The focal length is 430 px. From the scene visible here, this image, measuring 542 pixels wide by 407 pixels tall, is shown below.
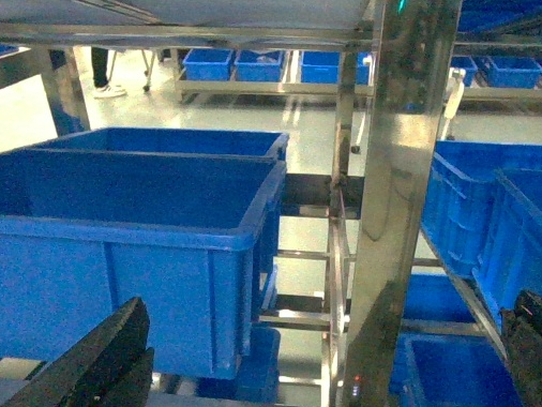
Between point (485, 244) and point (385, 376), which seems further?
point (485, 244)

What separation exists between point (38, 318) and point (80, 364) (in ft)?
1.465

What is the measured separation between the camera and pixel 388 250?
0.275 m

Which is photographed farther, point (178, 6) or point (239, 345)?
point (239, 345)

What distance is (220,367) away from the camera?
0.448 meters

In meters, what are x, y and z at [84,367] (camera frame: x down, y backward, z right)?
(0.029, -0.077, -0.033)

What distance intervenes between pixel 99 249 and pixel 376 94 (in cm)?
30.0

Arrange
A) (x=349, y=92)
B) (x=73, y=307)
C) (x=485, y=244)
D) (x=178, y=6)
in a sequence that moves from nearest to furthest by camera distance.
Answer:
(x=178, y=6), (x=73, y=307), (x=485, y=244), (x=349, y=92)

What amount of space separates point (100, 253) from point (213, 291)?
0.371 feet

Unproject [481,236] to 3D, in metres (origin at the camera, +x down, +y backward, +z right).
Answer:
(0.049, -0.636, 0.318)

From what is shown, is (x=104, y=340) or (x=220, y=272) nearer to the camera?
(x=104, y=340)

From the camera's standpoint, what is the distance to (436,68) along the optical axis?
22.2 centimetres

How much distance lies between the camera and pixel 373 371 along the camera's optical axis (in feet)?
1.078

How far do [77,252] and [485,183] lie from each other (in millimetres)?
534

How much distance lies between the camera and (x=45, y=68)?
3.397 ft

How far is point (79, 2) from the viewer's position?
13.63 inches

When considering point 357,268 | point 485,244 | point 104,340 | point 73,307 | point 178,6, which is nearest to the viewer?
point 104,340

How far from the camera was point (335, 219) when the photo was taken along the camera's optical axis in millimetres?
1026

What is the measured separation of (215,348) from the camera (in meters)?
0.442

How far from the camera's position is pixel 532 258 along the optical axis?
0.453 metres

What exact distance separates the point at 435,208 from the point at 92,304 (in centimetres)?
61.8

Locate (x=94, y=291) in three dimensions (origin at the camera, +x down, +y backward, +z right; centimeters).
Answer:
(8.8, -43.5, -17.4)

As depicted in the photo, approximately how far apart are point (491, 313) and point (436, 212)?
0.265 metres
